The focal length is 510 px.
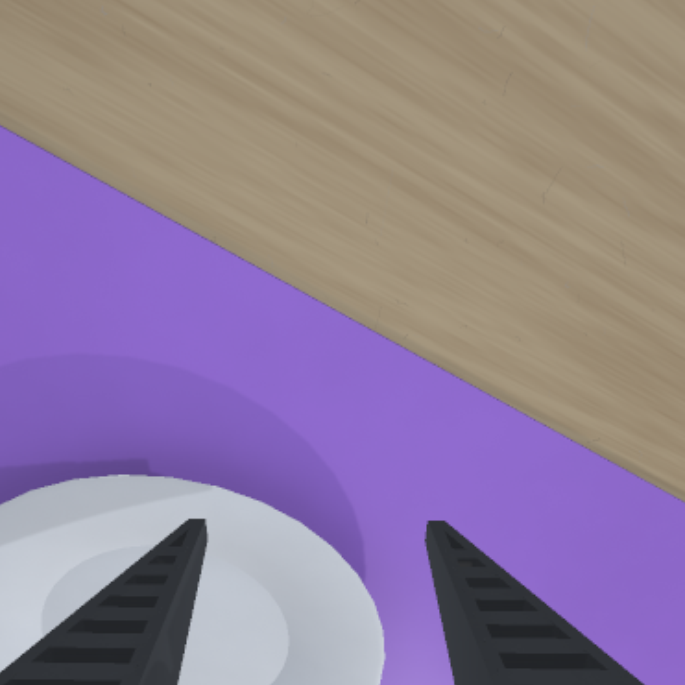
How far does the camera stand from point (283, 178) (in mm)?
170

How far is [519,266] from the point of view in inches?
7.31

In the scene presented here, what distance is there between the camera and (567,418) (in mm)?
207

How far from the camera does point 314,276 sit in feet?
0.592

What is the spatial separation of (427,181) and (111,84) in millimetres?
101

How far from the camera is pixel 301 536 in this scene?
0.641 ft

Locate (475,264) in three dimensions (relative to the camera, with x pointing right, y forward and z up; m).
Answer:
(0.045, 0.184, 0.025)

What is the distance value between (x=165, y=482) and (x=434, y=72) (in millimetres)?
162

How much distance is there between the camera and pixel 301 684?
0.233 m

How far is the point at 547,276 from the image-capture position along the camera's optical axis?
0.615 feet

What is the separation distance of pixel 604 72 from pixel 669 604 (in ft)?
0.758

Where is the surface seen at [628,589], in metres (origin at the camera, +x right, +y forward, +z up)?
(0.133, 0.238, -0.117)

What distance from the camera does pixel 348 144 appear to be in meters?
0.168

